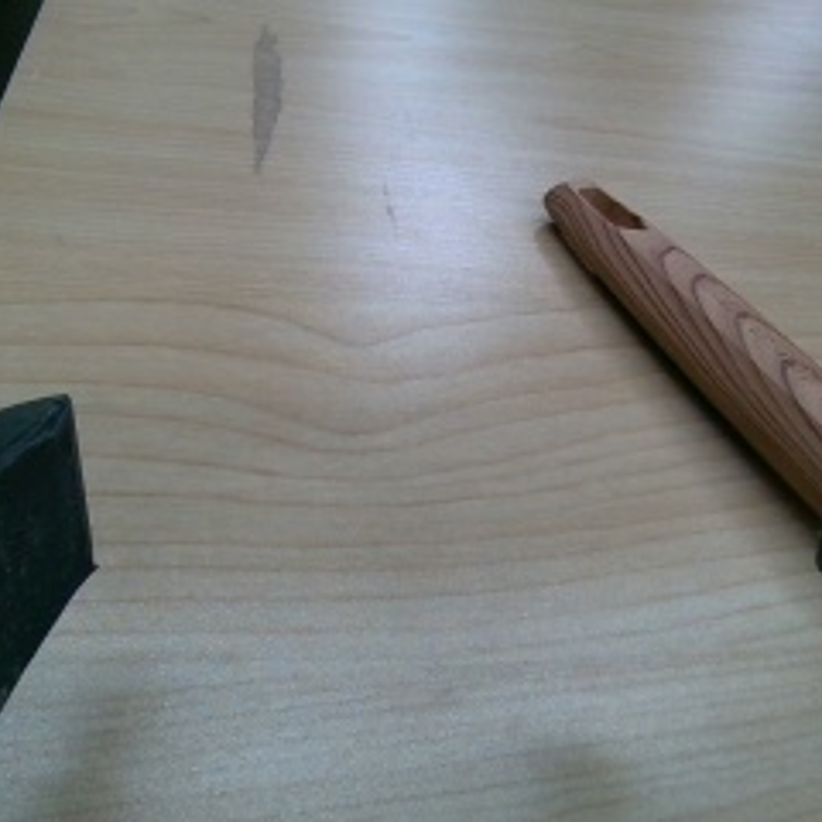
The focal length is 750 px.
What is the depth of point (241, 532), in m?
0.130
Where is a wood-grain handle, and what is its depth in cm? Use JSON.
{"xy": [782, 402], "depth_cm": 14.7}
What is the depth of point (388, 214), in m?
0.197
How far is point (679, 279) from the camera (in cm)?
17.0
